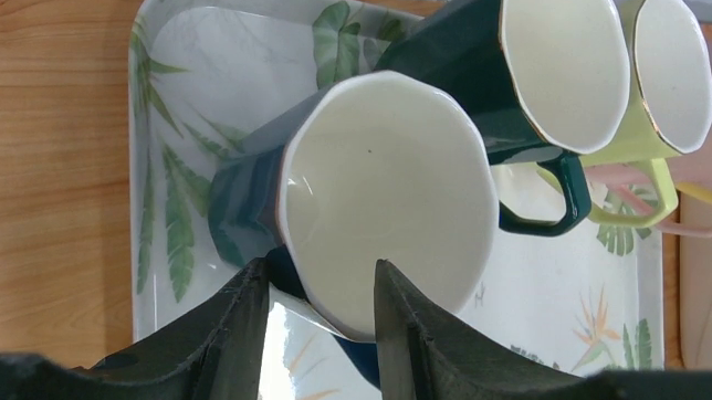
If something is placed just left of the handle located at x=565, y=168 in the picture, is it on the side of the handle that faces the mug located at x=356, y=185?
yes

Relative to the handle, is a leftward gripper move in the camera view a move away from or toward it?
away from

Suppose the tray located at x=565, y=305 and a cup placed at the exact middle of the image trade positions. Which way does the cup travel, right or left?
right

